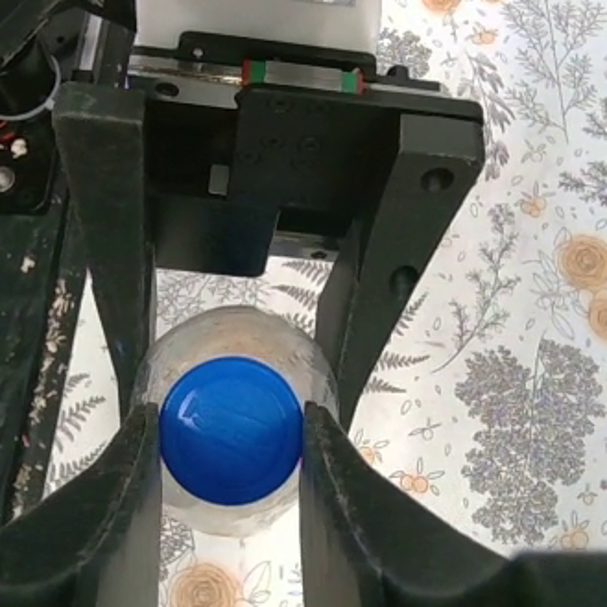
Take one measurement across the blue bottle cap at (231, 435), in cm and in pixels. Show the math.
Physical size ~ 2.9 cm
Edge pixels: (231, 357), (231, 504)
Size in pixels = 504 - 357 = 147 px
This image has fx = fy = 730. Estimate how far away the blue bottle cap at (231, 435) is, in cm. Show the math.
Depth = focal length * physical size / size in pixels = 730 * 2.9 / 147 = 14.4 cm
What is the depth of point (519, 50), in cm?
53.6
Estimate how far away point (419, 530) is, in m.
0.08
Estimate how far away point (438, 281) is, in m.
0.48
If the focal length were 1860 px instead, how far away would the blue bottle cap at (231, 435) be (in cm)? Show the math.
Depth = focal length * physical size / size in pixels = 1860 * 2.9 / 147 = 36.7 cm
